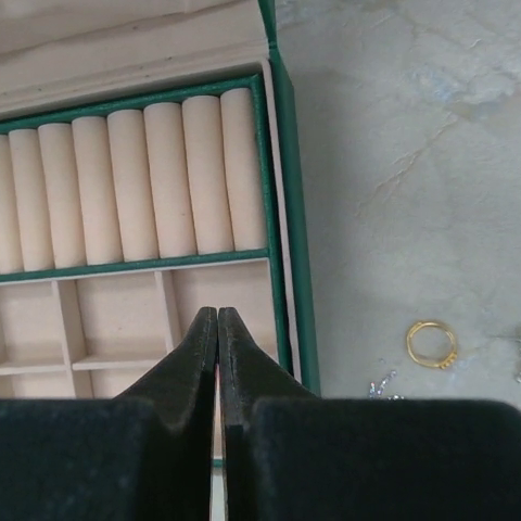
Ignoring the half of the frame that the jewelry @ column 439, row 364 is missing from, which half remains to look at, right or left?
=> Right
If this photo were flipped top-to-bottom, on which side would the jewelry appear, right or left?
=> Right
